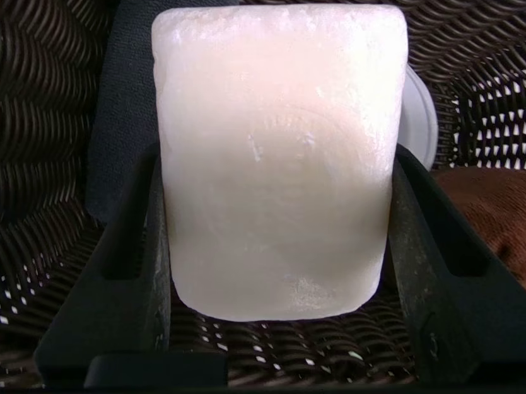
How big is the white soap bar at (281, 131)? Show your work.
Real size ≈ 7.7 cm
Edge pixels: (278, 6), (287, 319)
Size in the image = √((287 − 278)² + (319 − 6)²) = 313 px
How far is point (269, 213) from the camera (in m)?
0.10
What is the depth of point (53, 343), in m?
0.06
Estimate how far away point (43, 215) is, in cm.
17.8
